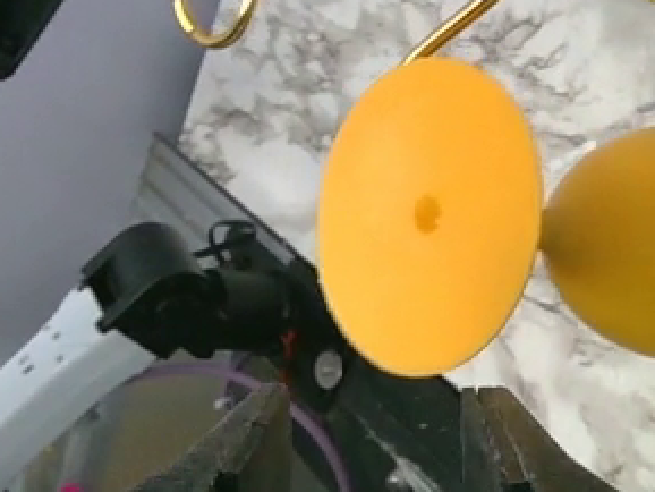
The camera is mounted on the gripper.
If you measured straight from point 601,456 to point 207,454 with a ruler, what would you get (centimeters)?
About 39.8 cm.
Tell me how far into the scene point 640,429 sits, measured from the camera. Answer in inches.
About 17.6 in.
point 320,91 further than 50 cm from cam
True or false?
True.
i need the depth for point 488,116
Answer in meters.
About 0.195 m.
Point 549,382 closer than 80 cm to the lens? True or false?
True.
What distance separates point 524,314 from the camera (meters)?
About 0.518 m.
